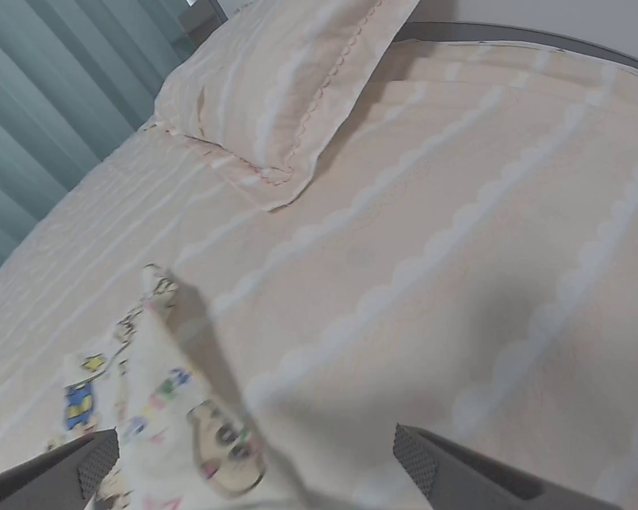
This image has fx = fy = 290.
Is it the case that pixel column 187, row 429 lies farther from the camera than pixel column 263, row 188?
No.

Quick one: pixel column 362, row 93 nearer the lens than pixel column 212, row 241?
No.

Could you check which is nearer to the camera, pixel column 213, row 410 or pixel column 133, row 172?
Pixel column 213, row 410.

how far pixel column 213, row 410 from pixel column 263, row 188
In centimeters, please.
~20.6 cm.

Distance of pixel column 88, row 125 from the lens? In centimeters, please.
~93.7 cm.

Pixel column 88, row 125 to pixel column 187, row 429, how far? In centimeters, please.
~136.0 cm.

